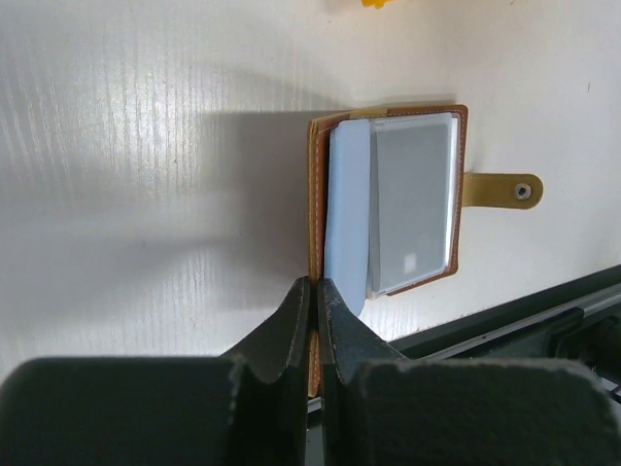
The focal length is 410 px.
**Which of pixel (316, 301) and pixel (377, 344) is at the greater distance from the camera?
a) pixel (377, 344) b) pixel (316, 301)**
b

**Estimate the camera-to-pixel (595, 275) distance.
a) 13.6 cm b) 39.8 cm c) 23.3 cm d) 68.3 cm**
b

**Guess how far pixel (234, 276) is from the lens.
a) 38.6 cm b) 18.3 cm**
b

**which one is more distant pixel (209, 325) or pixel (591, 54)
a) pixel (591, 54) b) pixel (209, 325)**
a

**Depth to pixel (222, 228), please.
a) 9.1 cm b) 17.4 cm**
b

